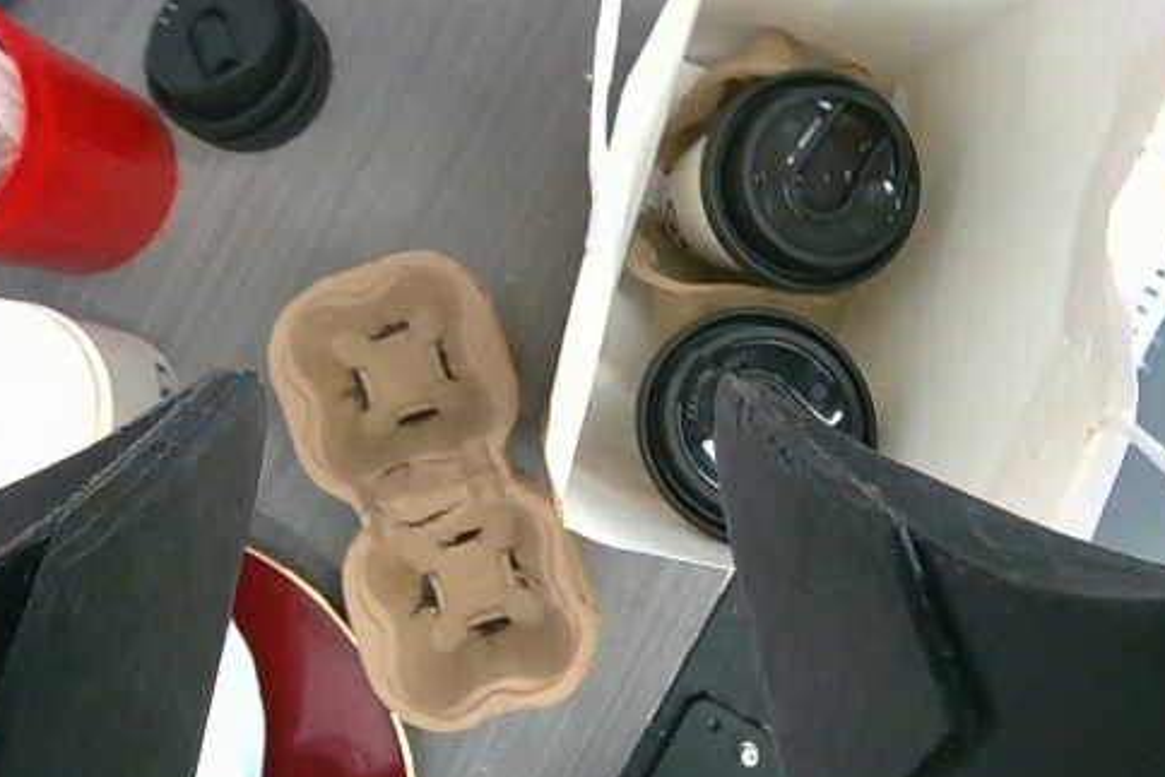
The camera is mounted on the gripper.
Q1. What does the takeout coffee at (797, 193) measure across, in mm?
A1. around 88 millimeters

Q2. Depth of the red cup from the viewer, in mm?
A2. around 409 millimeters

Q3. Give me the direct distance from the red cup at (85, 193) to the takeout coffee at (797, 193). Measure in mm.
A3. around 298 millimeters

